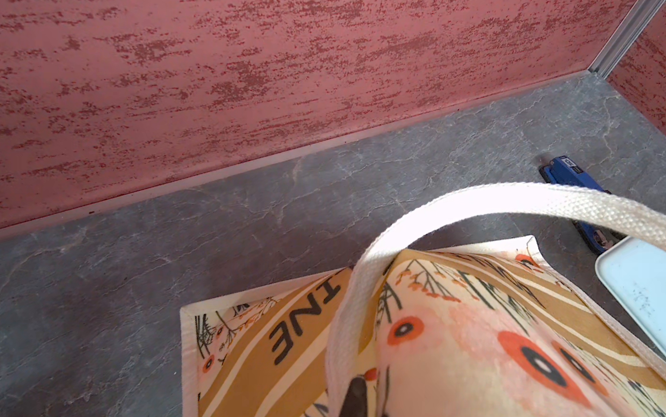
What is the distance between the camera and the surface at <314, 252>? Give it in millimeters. Looks like 416 mm.
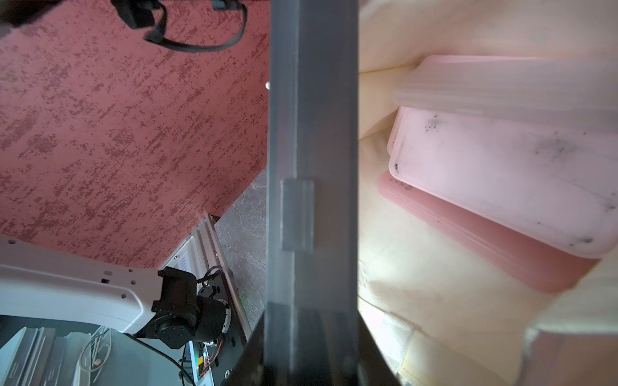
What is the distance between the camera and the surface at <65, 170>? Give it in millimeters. Looks like 441 mm.
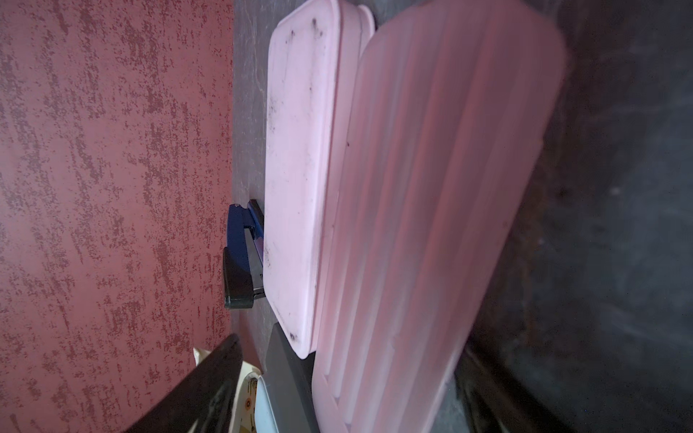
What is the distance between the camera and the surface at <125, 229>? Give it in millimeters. Looks like 435 mm.
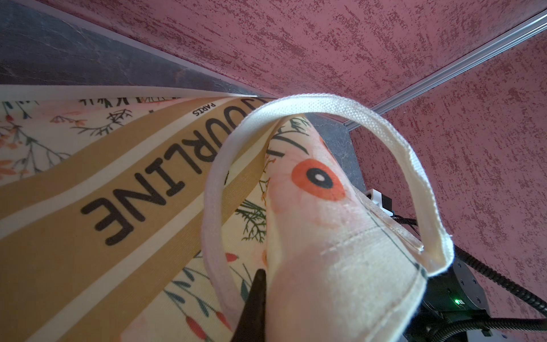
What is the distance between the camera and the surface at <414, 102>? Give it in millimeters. Looks like 706 mm.
